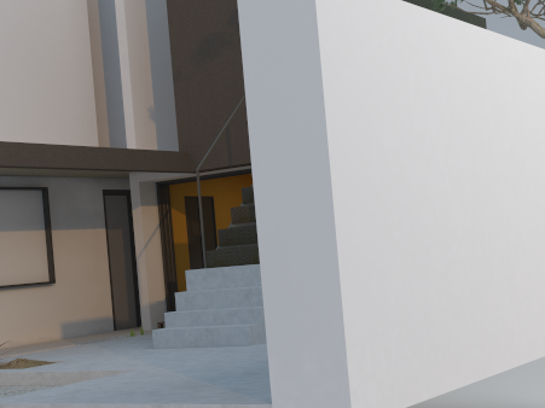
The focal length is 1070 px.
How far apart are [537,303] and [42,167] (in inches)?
234

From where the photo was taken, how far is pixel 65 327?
1434 cm

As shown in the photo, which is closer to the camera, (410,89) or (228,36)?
(410,89)

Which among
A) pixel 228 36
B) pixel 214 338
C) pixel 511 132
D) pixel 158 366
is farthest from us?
pixel 228 36

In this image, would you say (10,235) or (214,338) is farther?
(10,235)

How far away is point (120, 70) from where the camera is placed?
52.1ft

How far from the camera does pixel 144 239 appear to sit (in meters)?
14.6

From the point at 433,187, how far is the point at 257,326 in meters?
3.75

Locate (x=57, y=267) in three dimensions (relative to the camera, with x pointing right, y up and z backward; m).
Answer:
(-2.89, -0.85, -14.33)

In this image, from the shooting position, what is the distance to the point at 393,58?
6.21 metres

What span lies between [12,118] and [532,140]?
7974mm

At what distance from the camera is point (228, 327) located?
388 inches

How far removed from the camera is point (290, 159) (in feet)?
18.4

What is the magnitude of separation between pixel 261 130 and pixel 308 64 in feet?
1.46

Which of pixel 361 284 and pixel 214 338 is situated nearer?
pixel 361 284

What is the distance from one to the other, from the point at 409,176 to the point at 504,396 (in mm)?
4783

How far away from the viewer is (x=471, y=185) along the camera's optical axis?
7.00 meters

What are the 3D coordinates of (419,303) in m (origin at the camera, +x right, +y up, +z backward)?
(0.86, -0.58, -6.19)

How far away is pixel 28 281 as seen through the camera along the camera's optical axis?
45.4 ft

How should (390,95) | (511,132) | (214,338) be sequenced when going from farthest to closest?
1. (214,338)
2. (511,132)
3. (390,95)

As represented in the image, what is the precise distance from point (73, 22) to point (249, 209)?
512 centimetres

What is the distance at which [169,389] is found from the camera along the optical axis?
22.3ft

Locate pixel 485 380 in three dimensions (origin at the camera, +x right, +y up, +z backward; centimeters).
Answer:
(232, -193, -1158)
